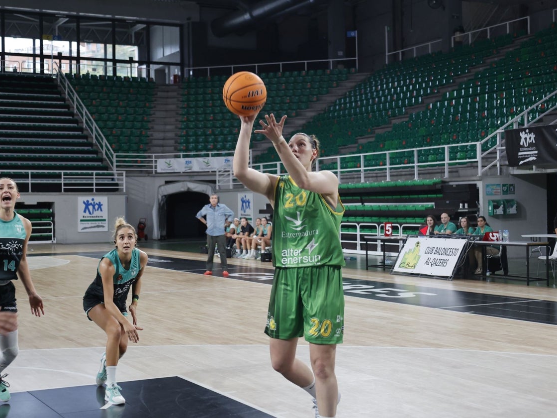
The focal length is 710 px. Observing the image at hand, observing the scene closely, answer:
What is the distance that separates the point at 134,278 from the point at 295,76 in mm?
29575

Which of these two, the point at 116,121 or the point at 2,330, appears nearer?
the point at 2,330

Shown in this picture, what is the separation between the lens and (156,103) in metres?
34.1

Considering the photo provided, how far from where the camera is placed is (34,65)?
34637 mm

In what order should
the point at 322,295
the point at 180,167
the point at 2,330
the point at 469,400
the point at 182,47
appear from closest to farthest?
the point at 2,330 < the point at 322,295 < the point at 469,400 < the point at 180,167 < the point at 182,47

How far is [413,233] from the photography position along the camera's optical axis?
18.6m

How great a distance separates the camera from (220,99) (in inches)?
1336

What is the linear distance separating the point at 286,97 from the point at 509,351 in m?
27.0

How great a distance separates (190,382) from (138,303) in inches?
222

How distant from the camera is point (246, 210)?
2548 cm

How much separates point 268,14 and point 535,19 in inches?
464

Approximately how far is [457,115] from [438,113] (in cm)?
136

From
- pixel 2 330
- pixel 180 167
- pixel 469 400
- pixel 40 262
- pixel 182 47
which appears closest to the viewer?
pixel 2 330

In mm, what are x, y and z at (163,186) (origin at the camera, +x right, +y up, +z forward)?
(-4652, 894, 28574)

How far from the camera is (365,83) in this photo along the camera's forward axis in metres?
31.8

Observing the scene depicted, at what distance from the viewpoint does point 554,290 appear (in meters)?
11.9

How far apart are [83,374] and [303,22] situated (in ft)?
113

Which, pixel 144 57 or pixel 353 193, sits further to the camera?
pixel 144 57

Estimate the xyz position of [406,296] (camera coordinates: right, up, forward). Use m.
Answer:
(2.08, -1.42, 11.49)

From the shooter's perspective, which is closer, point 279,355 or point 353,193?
point 279,355

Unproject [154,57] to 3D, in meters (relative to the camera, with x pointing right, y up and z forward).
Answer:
(-6.66, 8.13, 37.97)

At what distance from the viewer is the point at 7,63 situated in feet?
112

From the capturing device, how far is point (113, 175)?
95.3 ft
